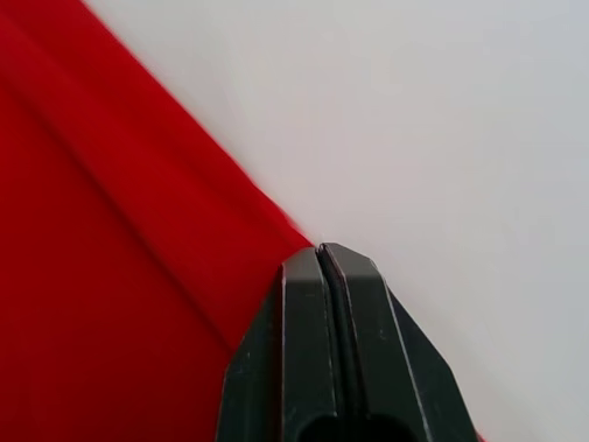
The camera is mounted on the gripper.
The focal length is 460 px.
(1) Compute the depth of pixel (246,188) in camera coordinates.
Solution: 10.5 centimeters from the camera.
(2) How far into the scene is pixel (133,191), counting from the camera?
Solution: Somewhere near 10.4 centimeters.
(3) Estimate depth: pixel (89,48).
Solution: The camera is 11.6 centimeters from pixel (89,48).
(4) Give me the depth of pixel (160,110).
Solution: Estimated at 11.0 centimeters.
